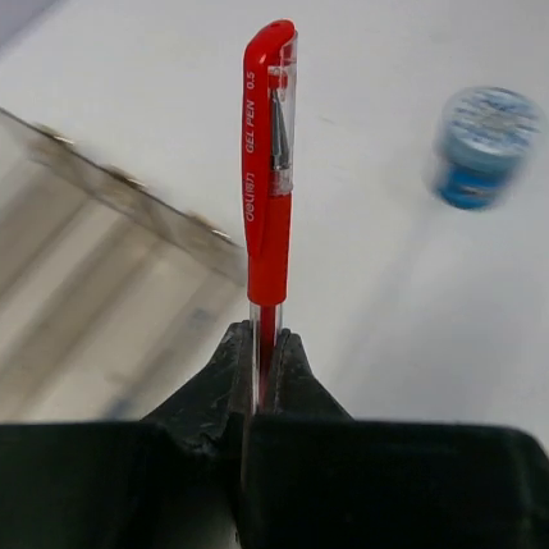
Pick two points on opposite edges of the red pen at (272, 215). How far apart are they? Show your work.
True span ≈ 1.1 cm
Edge pixels: (243, 215), (289, 216)
Apparent span = √((289 - 243)² + (216 - 215)²) = 46 px
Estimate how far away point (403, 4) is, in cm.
49.7
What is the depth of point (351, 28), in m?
0.489
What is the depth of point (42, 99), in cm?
48.2
